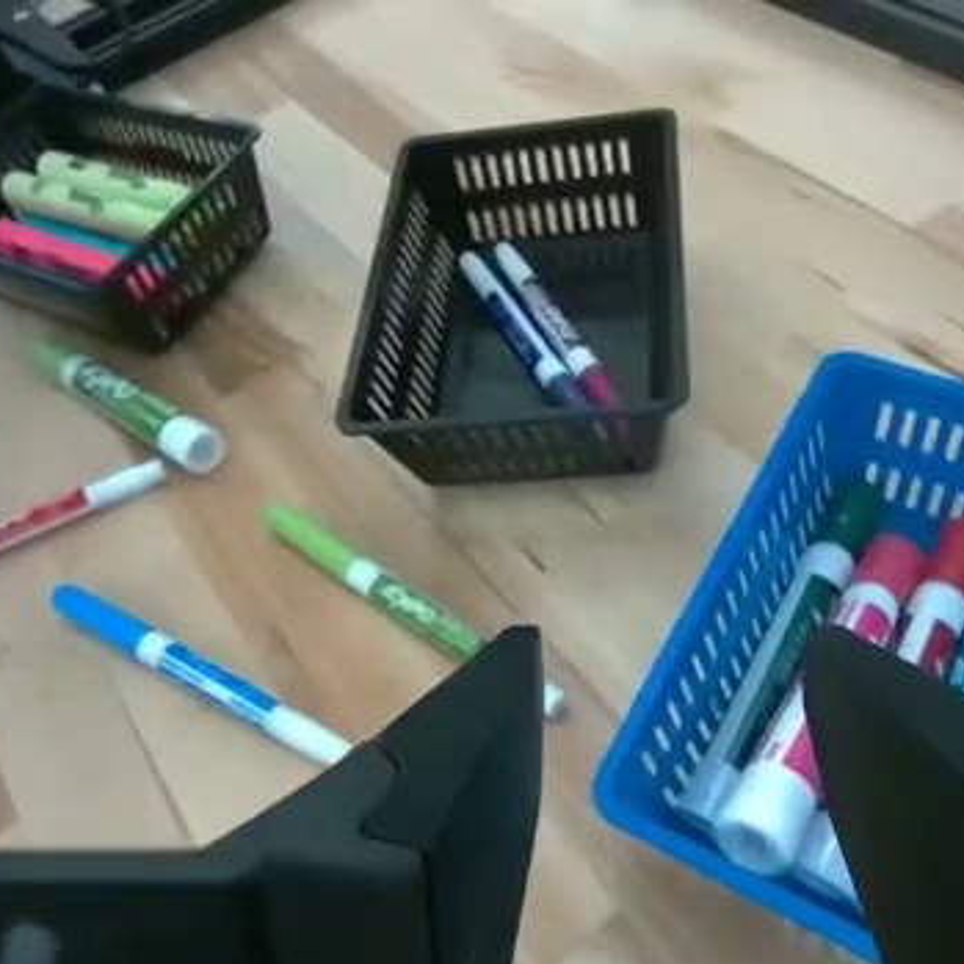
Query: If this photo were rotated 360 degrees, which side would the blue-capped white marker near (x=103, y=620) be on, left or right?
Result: left
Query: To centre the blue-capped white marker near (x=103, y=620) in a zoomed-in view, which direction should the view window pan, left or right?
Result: left
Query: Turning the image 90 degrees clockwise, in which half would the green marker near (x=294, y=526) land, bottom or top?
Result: top
